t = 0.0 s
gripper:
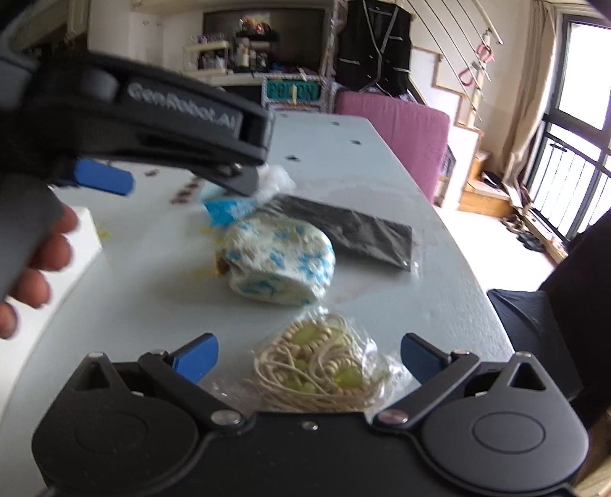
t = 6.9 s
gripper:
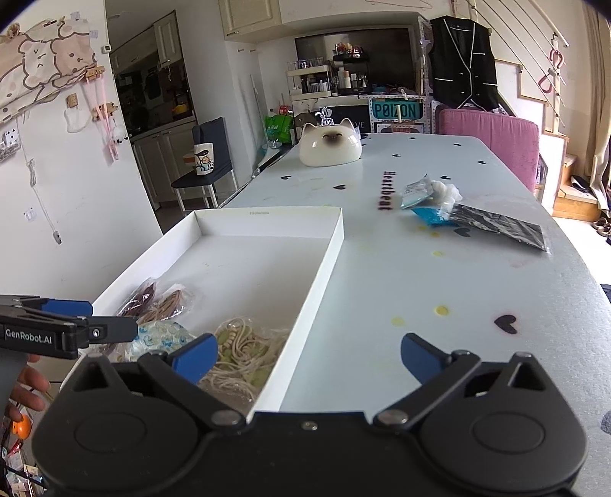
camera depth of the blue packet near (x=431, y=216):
0.41m
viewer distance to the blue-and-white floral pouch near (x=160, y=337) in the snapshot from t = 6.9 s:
0.24m
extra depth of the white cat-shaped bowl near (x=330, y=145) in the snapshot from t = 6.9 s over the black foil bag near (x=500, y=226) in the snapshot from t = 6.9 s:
0.31m
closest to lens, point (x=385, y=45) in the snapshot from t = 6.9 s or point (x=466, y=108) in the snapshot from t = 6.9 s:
Point (x=466, y=108) in the snapshot from t = 6.9 s
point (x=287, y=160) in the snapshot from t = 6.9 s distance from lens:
0.83m
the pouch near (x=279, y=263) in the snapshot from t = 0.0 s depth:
0.20m
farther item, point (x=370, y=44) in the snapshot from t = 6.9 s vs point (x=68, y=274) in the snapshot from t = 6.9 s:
Point (x=370, y=44) in the snapshot from t = 6.9 s
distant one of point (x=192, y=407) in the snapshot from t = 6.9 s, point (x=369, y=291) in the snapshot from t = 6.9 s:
Point (x=369, y=291) in the snapshot from t = 6.9 s
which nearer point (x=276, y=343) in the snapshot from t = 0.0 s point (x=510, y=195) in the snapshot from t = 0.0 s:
Point (x=276, y=343) in the snapshot from t = 0.0 s
